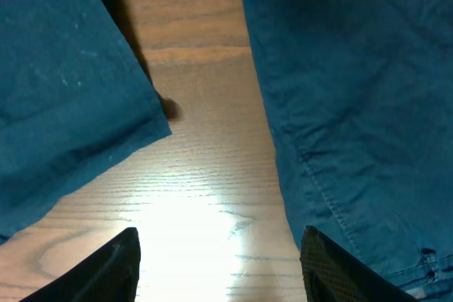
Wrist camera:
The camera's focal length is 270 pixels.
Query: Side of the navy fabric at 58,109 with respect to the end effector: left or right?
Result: left
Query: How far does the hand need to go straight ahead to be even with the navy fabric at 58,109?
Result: 22.0 cm
